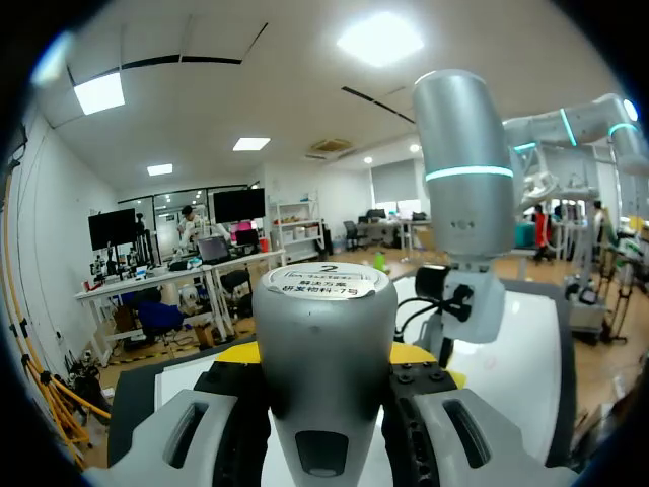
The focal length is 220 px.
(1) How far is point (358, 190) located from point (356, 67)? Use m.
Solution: about 4.52 meters
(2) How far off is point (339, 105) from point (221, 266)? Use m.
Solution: about 2.55 meters
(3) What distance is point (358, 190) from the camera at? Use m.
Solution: about 6.12 meters
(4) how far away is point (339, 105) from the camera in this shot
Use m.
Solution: about 2.50 meters
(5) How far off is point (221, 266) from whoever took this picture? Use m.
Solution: about 1.79 meters
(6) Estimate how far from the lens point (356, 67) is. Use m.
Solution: about 1.63 meters
